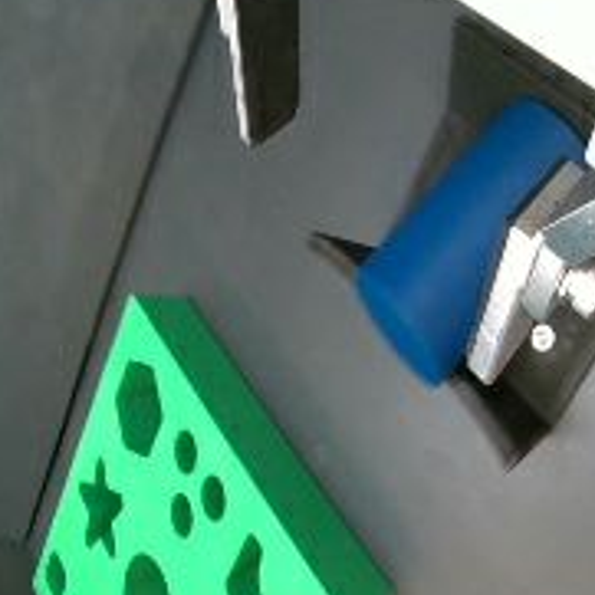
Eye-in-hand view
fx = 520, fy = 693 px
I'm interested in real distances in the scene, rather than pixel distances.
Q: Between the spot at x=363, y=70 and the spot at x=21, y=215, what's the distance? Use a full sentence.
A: The distance separating the spot at x=363, y=70 and the spot at x=21, y=215 is roughly 29.6cm.
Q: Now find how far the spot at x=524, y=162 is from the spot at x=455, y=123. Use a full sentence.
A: The distance separating the spot at x=455, y=123 and the spot at x=524, y=162 is roughly 7.2cm.
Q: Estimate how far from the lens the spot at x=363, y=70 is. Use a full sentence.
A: From the lens, the spot at x=363, y=70 is about 32.1cm away.
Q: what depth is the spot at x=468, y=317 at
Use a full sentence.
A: In this image, the depth of the spot at x=468, y=317 is roughly 20.2cm.
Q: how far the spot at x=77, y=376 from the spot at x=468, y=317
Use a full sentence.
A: Taking depth into account, the spot at x=77, y=376 and the spot at x=468, y=317 are 40.5cm apart.
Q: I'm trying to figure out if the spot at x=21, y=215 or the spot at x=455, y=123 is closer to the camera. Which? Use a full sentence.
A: Between the spot at x=21, y=215 and the spot at x=455, y=123, the one that comes first in depth is the spot at x=455, y=123.
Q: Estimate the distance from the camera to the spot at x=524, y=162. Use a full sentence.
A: Looking through the camera, the spot at x=524, y=162 is about 21.2cm away.
